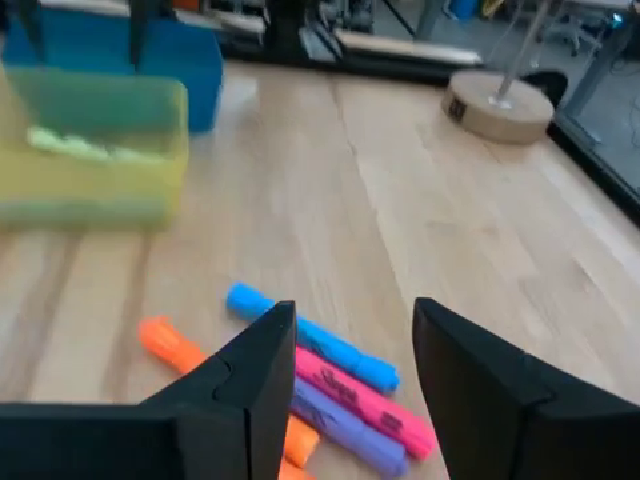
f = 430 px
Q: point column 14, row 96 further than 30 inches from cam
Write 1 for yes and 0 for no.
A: 0
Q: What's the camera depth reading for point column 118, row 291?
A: Around 11.1 inches.
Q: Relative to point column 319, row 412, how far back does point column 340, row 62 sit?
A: Around 14.4 inches.
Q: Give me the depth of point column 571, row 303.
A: Around 14.2 inches.
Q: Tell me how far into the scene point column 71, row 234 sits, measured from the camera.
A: Around 12.2 inches.
